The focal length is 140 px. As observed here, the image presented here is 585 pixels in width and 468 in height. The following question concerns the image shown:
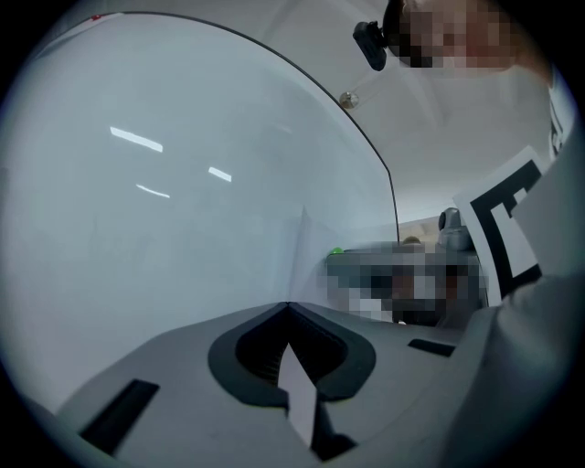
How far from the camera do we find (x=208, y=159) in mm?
93

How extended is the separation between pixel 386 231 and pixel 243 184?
0.36m

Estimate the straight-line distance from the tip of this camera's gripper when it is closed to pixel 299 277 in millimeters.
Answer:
25

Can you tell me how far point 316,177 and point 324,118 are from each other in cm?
15.2

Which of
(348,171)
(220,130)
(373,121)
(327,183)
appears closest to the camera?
(220,130)

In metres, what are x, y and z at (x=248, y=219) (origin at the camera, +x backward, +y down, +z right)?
(-0.109, -0.011, -0.036)

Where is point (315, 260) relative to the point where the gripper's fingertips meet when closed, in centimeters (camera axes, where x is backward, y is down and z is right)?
(-3.9, -2.3, 1.8)

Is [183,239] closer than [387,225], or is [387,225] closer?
[183,239]

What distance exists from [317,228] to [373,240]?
170mm

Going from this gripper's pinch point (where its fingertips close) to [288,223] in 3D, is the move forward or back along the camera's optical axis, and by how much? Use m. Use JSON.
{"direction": "forward", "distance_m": 0.023}

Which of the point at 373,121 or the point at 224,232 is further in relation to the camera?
the point at 373,121

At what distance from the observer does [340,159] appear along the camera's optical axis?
0.22 metres

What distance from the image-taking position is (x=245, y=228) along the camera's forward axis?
107 millimetres

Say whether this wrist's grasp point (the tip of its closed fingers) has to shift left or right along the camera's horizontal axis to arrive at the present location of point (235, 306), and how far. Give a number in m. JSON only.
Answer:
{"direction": "left", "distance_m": 0.051}

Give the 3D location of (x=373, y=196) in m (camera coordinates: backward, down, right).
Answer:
(-0.291, -0.087, 0.191)

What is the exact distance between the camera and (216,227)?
0.09 meters

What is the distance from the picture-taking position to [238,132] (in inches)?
4.33

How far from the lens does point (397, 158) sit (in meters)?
2.00

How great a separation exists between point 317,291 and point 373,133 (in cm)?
279.2

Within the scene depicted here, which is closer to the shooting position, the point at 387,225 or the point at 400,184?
the point at 387,225

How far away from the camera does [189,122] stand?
0.272 ft

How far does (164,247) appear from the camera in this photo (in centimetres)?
7.1

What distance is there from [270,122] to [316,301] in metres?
0.21

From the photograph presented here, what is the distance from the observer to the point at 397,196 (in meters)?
2.15

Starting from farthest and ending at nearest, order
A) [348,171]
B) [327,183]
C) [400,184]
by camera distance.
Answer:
1. [400,184]
2. [348,171]
3. [327,183]

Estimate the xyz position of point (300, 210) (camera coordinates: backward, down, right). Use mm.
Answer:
(-144, -24, 9)

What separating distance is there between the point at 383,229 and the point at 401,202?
2548mm
